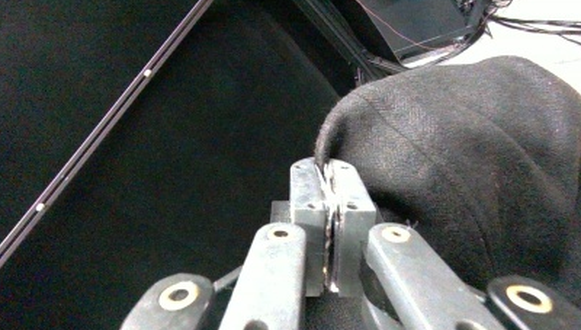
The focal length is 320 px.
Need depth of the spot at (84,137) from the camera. 3.4 ft
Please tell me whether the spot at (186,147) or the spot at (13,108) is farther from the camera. the spot at (186,147)
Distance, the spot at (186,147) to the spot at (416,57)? 4.4 ft
